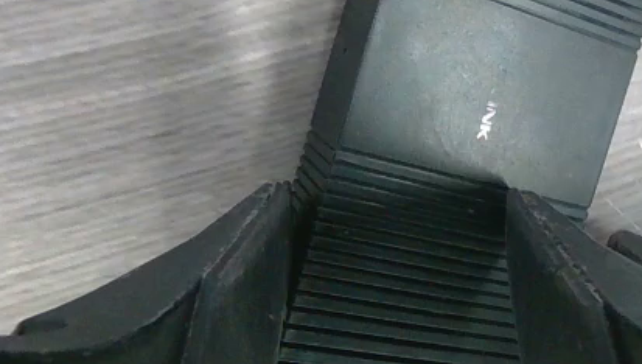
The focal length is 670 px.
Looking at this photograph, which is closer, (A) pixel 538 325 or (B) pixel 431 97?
(A) pixel 538 325

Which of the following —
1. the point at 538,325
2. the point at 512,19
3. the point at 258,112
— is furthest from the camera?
the point at 258,112

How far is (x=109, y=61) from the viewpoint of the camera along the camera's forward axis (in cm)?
14.9

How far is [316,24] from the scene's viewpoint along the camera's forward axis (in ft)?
0.510

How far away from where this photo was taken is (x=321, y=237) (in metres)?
0.142

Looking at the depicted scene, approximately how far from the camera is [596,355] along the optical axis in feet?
0.253

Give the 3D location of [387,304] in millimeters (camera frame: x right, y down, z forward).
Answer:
(15, 26, 149)

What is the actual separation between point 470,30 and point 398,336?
69 mm

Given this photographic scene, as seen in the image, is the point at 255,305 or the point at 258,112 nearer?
the point at 255,305

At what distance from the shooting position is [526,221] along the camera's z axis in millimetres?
121

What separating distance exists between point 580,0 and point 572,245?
6.4cm

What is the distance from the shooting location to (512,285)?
13.6 centimetres

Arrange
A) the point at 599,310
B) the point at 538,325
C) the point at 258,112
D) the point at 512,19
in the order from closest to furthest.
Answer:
the point at 599,310, the point at 538,325, the point at 512,19, the point at 258,112

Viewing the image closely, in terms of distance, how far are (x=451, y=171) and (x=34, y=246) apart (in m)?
0.092

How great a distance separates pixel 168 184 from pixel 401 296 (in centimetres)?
5.8

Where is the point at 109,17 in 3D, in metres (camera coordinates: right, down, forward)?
(-0.044, -0.035, 0.147)

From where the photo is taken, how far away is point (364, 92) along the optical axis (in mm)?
137

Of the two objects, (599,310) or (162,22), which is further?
(162,22)

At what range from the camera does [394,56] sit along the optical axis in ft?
0.445

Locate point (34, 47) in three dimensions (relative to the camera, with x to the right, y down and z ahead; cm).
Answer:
(-5.9, -2.8, 14.6)

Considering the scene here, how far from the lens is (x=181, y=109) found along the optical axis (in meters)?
0.154

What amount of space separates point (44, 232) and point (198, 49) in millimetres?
52

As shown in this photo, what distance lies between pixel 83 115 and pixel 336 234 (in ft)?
0.197
